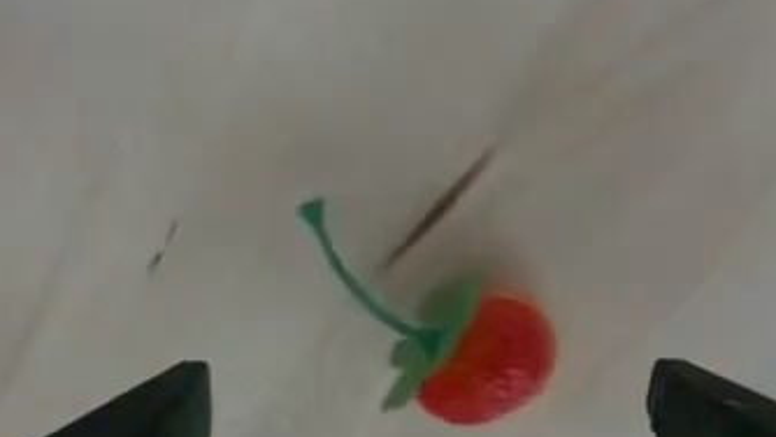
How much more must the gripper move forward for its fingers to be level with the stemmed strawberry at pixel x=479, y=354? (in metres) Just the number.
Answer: 0.024
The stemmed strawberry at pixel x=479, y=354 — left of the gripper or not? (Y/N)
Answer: N
